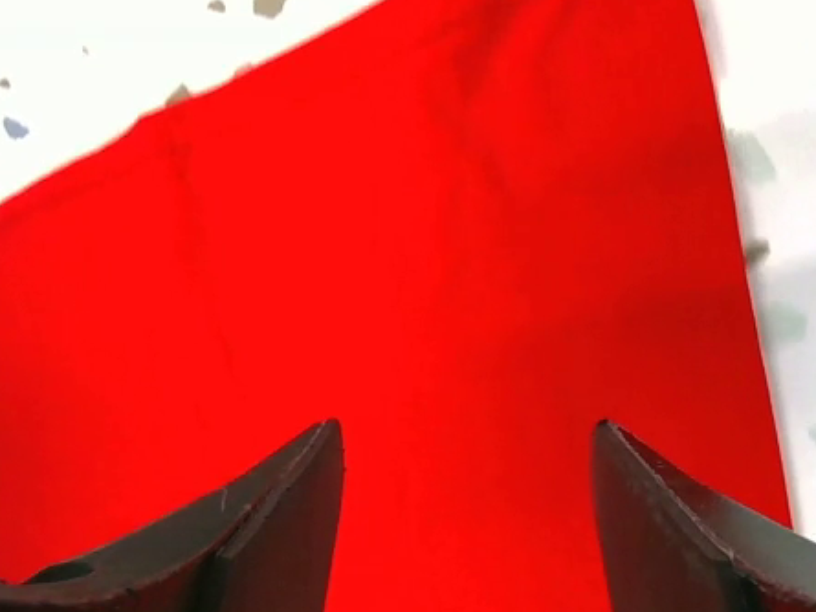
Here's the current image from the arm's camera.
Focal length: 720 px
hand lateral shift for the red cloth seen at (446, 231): 0.7 centimeters to the left
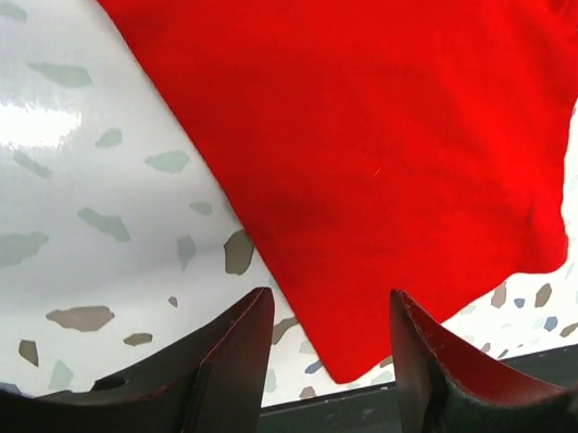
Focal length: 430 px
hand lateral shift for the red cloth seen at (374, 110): 1.7 centimeters to the right
